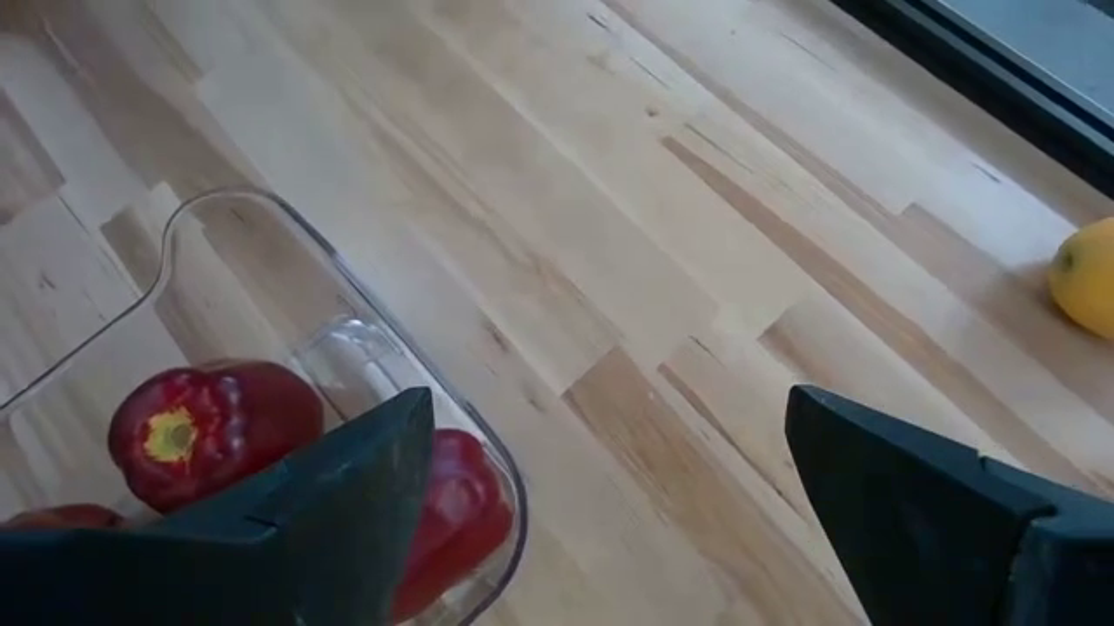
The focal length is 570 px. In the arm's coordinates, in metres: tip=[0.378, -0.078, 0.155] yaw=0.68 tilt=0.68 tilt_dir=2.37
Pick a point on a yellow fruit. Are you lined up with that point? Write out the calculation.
Yellow fruit: at (1081, 272)
Where the gripper would land, going straight down: (623, 466)
Gap right in the image ≈ 0.205 m
Gap up in the image ≈ 0.081 m
Image right, in the arm's axes = (cos(yaw), sin(yaw)) = (cos(0.68), sin(0.68)) = (0.778, 0.629)
Image up, in the arm's axes = (-sin(yaw), cos(yaw)) = (-0.629, 0.778)
Move = gap right × image right + gap up × image up = 0.205 × (0.778, 0.629) + 0.081 × (-0.629, 0.778) = (0.109, 0.192) m
New position = tip + move = (0.378, -0.078) + (0.109, 0.192) = (0.487, 0.114) m
Distance to move = √(0.109² + 0.192²) = 0.221 m
Lined up (within 0.02 m)? 0.221 ≥ 0.02, so no
